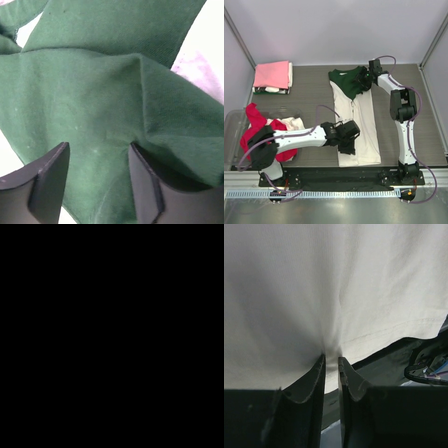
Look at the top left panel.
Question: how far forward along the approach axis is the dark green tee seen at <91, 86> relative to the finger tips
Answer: approximately 31 mm

